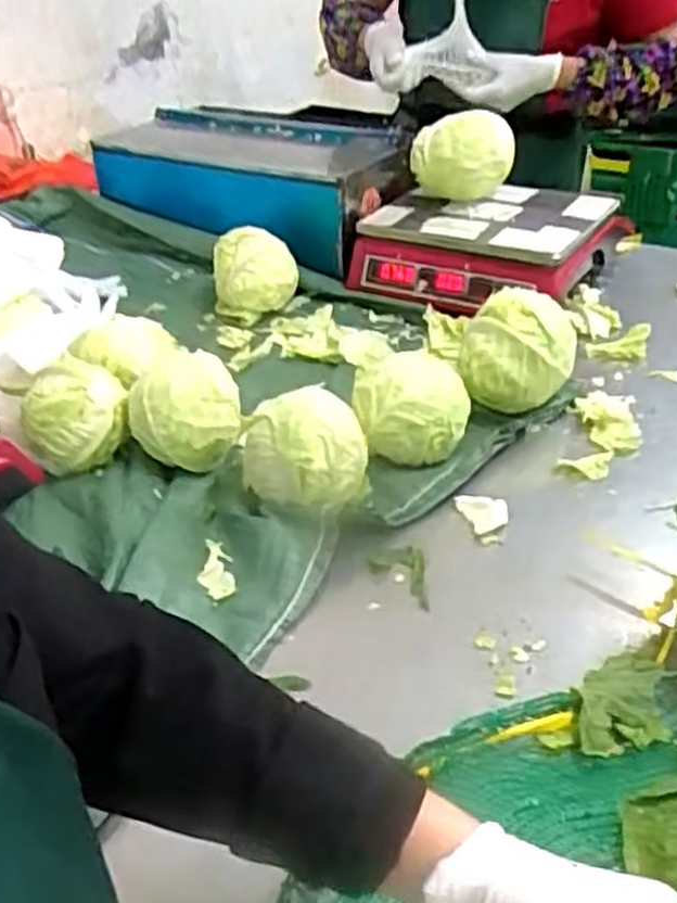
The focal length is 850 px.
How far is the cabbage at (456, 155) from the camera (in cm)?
115.3
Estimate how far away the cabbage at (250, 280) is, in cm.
120.1
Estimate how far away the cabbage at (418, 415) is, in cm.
88.3
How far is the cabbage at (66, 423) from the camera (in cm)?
91.3
